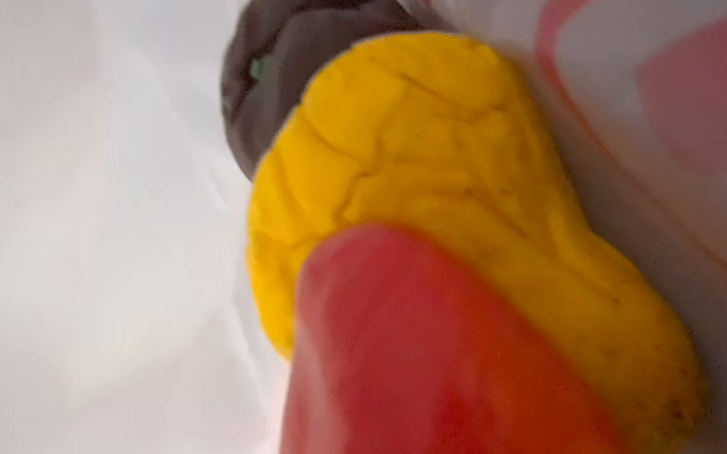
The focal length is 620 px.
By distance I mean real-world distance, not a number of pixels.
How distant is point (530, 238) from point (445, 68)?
0.032 meters

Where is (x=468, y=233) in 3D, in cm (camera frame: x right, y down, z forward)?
(1.6, 0.1, 9.4)

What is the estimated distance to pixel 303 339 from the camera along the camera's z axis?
8.8 centimetres

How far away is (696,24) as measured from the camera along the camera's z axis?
0.080m

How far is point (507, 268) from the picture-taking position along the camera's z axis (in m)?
0.091

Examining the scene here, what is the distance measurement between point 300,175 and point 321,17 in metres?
0.053

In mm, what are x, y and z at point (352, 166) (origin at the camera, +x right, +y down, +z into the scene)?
(-2, -9, 101)

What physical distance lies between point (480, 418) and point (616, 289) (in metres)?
0.033

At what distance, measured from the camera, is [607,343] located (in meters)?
0.085

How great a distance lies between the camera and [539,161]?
10.2 cm

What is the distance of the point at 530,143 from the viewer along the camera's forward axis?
0.103m

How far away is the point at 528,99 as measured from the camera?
110 mm

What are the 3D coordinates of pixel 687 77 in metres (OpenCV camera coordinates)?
(0.043, -0.018, 0.082)

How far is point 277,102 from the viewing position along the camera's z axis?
14.0cm

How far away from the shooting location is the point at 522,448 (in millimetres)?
66
